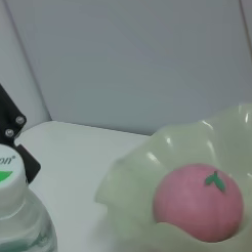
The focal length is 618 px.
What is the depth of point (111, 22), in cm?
70.2
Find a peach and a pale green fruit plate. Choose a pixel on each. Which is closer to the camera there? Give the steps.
Peach: pixel (198, 203), depth ~ 45.1 cm
Pale green fruit plate: pixel (247, 121), depth ~ 55.0 cm
Comparison: 45.1 < 55.0
Closer to the camera: peach
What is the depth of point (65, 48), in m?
0.803
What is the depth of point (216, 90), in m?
0.617
